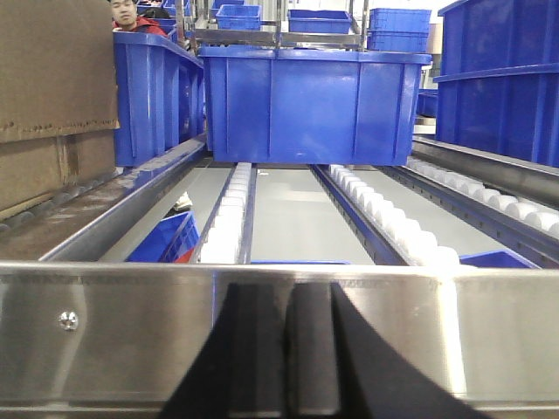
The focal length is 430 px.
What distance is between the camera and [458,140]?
2.839 ft

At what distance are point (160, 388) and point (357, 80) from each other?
0.565m

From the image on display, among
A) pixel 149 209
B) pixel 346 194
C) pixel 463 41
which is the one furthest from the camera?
pixel 463 41

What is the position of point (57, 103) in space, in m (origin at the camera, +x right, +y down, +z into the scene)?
(-0.195, -0.081, 0.385)

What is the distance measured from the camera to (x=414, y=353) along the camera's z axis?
18.8 cm

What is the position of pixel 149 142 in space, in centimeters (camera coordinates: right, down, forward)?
(-17.5, -7.2, 59.3)

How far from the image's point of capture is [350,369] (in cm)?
7.4

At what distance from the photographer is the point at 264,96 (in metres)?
0.664

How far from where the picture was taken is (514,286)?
0.635 feet

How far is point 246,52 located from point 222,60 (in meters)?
0.040

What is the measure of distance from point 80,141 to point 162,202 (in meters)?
0.106

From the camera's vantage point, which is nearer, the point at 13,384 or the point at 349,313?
the point at 349,313

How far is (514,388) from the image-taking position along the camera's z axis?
18.9 cm

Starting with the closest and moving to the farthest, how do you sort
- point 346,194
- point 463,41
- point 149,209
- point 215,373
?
point 215,373 → point 149,209 → point 346,194 → point 463,41

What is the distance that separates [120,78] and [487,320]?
1.646 ft

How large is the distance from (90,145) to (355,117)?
39.5 centimetres

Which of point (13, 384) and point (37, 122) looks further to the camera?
point (37, 122)

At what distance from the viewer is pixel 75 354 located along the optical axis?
0.184m

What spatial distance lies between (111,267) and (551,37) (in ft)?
2.124

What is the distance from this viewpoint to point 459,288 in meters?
0.192

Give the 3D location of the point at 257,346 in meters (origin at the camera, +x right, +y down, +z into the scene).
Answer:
(-0.004, 0.028, 0.080)

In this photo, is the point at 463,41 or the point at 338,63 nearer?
the point at 338,63

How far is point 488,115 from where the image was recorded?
0.761 meters
